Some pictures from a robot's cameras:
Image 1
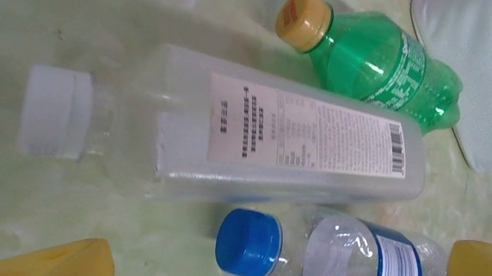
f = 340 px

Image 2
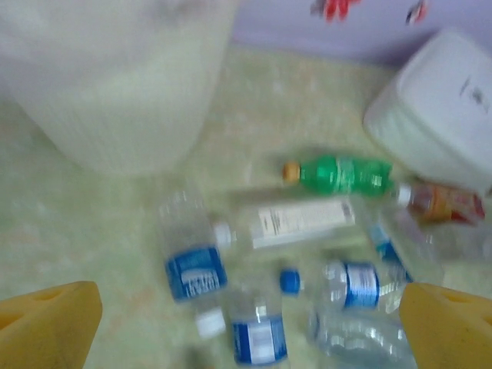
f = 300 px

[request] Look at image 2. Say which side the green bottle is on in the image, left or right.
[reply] Right
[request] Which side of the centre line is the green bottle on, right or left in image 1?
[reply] Right
